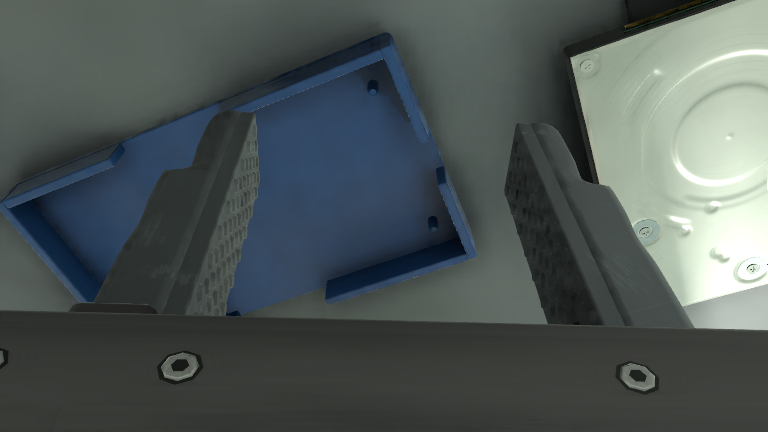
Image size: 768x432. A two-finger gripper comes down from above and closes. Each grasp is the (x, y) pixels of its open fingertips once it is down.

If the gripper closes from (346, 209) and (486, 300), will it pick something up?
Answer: Yes

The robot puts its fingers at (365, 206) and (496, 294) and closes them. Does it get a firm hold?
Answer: Yes

